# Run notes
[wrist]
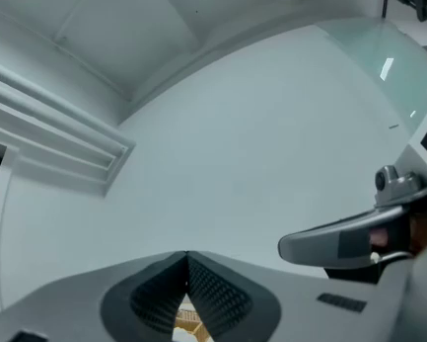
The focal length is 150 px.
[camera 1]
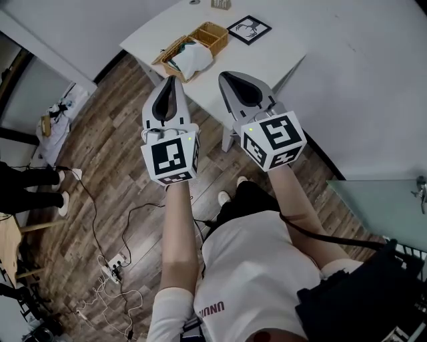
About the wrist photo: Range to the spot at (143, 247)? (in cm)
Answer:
87.0 cm
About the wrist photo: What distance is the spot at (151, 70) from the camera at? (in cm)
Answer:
174.2 cm
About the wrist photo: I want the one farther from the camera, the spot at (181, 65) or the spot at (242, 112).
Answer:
the spot at (181, 65)
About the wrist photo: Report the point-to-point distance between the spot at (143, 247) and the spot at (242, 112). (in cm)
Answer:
113.1 cm
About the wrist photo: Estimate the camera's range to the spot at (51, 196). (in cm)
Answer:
73.9 cm
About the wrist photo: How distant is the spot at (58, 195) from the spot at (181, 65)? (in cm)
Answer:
192.7 cm
